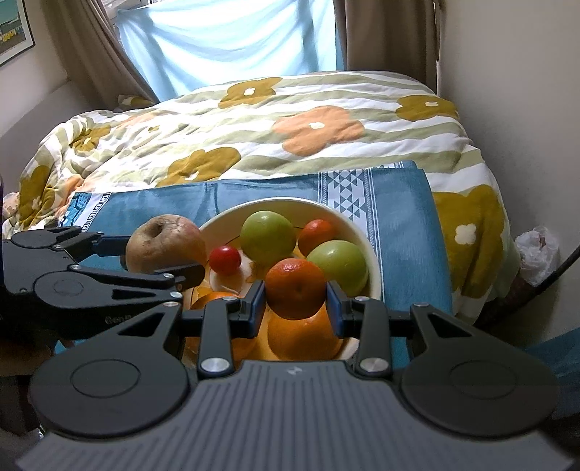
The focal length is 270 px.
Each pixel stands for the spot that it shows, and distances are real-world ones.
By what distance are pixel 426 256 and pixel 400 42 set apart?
4.176 ft

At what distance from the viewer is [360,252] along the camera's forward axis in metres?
0.212

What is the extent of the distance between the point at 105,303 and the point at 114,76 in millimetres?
1859

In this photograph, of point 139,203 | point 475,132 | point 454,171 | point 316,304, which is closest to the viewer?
point 316,304

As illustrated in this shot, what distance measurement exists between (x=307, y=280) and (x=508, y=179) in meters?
0.890

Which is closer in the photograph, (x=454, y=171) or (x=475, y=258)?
(x=475, y=258)

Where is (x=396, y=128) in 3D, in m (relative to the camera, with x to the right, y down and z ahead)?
(0.306, -0.280, 0.728)

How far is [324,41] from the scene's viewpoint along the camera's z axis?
1.227 meters

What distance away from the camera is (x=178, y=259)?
0.186 meters

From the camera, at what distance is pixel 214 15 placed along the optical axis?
111.0 centimetres

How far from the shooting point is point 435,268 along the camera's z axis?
0.751ft

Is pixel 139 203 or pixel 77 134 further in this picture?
pixel 77 134

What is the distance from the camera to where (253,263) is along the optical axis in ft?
0.887

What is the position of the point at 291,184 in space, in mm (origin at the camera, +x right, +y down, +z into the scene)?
(-2, -50, 354)

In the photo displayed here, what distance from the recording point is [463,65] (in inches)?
31.19

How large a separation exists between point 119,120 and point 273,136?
96.1 centimetres

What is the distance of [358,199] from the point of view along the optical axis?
31.4 centimetres

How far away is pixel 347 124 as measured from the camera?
30.45 inches

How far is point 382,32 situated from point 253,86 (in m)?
0.680

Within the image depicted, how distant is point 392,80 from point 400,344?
3.681 feet

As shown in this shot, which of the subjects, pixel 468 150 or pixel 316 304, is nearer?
pixel 316 304

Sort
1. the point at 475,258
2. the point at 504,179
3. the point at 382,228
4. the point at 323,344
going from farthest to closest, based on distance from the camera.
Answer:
1. the point at 504,179
2. the point at 475,258
3. the point at 382,228
4. the point at 323,344

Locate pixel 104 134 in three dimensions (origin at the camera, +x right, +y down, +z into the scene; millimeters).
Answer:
(-921, -430, 1036)
